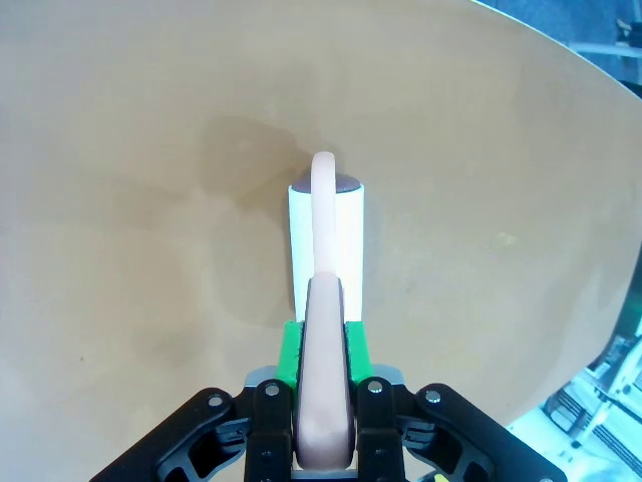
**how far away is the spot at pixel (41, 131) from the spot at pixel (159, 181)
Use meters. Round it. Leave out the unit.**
0.08

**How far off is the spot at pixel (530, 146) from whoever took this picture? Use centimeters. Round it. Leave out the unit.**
31

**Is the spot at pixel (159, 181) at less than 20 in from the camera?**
yep

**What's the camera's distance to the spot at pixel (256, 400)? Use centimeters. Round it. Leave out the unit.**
10

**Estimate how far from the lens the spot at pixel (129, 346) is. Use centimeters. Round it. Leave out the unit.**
21

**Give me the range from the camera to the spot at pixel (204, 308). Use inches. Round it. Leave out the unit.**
9

